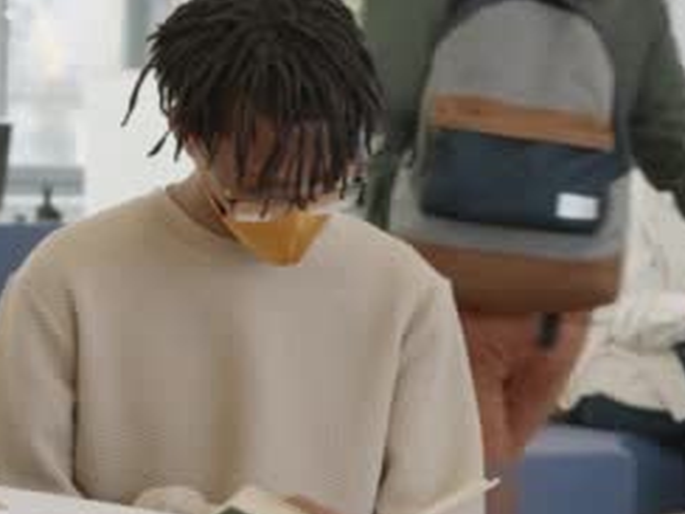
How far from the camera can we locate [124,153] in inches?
339

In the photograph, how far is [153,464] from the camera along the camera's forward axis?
2189 mm

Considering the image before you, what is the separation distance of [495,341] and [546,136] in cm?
28

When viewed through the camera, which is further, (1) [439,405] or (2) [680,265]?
(2) [680,265]

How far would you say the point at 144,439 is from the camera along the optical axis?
219 centimetres

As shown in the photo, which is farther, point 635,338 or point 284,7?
point 635,338

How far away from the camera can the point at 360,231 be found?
2280mm

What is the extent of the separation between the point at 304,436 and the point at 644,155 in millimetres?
1289

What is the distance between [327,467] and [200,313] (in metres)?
0.18

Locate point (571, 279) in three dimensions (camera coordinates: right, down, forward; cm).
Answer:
(30, 3, 317)

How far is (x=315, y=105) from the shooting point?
212 centimetres

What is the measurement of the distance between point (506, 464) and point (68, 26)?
9676 mm

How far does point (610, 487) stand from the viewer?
15.2 feet

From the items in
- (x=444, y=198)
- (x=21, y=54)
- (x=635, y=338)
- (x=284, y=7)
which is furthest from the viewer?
(x=21, y=54)

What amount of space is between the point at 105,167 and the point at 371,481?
21.4 feet

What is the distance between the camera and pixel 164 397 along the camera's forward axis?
2.19 metres

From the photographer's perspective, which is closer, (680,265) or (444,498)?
(444,498)

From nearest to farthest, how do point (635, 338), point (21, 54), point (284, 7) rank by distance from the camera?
point (284, 7) → point (635, 338) → point (21, 54)

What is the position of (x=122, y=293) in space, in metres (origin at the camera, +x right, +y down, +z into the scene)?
(-0.20, 0.03, 2.19)

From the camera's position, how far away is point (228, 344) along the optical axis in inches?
86.3

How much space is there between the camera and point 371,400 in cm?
222

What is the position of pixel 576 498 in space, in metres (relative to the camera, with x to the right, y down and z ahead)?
(0.46, 0.47, 4.62)

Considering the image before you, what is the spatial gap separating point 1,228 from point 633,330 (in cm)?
360
